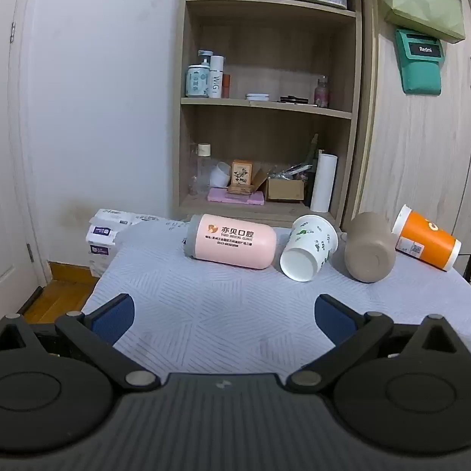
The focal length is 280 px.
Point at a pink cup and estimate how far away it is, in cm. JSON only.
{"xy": [231, 241], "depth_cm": 35.8}
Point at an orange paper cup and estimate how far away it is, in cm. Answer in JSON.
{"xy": [426, 241], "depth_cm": 39.6}
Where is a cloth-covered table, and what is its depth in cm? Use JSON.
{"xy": [218, 319], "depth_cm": 28.8}
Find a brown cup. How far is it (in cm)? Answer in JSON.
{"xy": [369, 252], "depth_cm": 33.7}
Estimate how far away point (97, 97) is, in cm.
102.3
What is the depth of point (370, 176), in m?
0.660
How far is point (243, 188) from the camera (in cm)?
90.1
